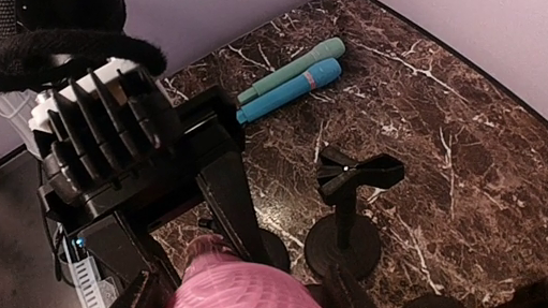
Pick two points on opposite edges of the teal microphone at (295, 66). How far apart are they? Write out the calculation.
True span ~ 23.3 cm
Endpoints: (238, 95), (343, 43)
Span in the image = sqrt((343 - 238)**2 + (95 - 43)**2) = 117 px
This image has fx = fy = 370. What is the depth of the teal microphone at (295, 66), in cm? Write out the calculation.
Distance = focal length * true span / span in the image = 370 * 23.3 / 117 = 73.7 cm
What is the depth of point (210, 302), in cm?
7.7
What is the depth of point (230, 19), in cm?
86.8
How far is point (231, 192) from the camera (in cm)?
15.4
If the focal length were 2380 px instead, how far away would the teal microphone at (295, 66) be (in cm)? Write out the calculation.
Distance = focal length * true span / span in the image = 2380 * 23.3 / 117 = 474.0 cm
